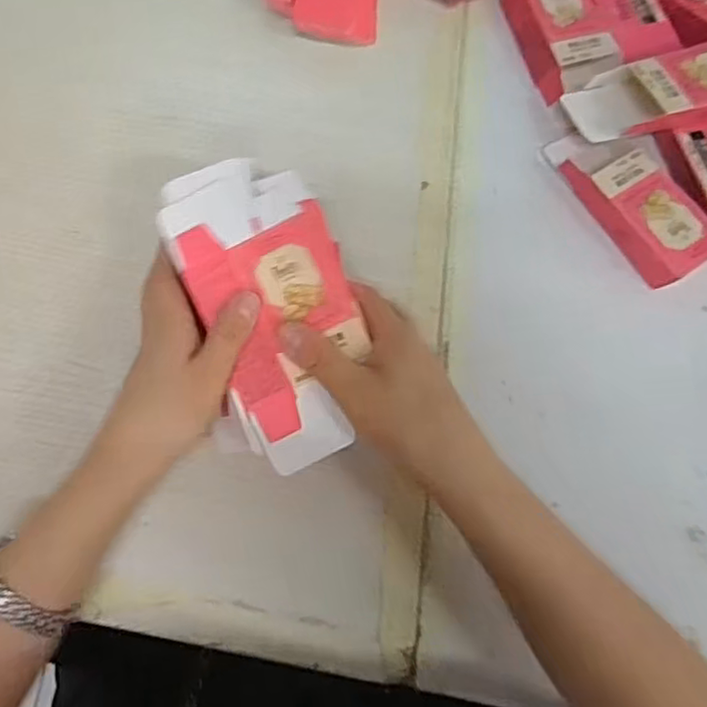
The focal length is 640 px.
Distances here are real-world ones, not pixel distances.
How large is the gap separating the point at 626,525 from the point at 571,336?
4.76 inches

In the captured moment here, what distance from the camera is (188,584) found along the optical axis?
39.9 cm

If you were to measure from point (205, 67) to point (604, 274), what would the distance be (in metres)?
0.334

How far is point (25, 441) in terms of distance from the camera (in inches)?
15.41

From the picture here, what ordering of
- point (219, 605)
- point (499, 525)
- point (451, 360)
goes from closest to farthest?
1. point (499, 525)
2. point (219, 605)
3. point (451, 360)

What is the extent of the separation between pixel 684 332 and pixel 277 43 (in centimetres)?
36.5

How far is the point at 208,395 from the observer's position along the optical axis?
0.344 metres

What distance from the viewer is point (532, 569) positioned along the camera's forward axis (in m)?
0.340

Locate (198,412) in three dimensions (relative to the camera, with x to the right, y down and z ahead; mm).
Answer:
(-87, 29, 342)

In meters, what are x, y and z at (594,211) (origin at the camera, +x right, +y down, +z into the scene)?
(0.170, -0.110, 0.496)

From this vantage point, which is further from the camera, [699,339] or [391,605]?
[699,339]

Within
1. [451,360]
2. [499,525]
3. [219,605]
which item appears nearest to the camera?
[499,525]

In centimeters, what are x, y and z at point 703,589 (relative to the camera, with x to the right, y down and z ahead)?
(20.3, 13.5, 46.1)

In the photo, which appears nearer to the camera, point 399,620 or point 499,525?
point 499,525

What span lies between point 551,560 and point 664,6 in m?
0.455

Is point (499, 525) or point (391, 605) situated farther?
point (391, 605)

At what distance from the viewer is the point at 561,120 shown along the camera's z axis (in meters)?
0.518

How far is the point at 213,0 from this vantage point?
465 millimetres

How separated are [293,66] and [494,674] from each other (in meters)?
0.428

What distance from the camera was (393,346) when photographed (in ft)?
1.170

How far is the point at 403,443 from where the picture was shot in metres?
0.345

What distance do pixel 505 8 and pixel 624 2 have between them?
8.8 centimetres

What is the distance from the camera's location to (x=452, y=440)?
1.124 ft
